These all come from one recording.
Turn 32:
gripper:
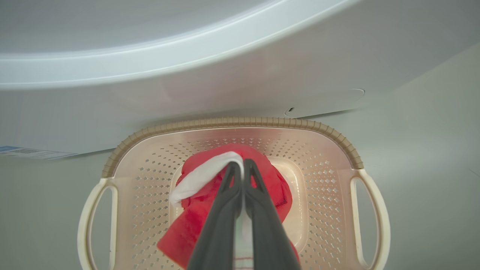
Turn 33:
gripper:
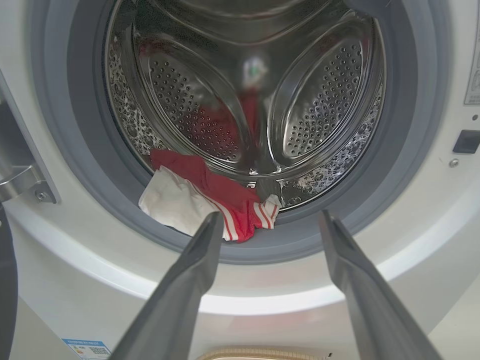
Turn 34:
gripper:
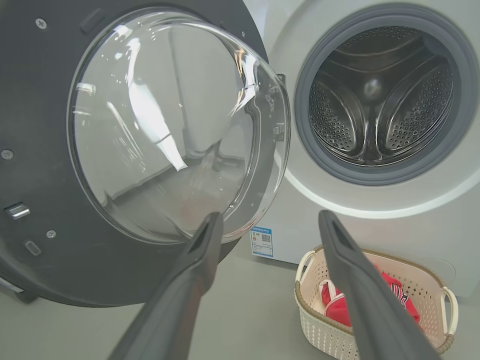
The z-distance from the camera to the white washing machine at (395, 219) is 519 mm.
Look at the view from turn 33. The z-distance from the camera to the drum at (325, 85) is 488 mm.
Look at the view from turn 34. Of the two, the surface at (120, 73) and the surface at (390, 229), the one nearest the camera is the surface at (120, 73).
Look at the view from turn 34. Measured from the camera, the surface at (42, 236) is 223 mm away.
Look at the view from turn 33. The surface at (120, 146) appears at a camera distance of 286 mm.
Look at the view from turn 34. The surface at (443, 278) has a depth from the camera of 544 mm.
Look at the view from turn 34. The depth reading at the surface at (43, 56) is 199 mm.
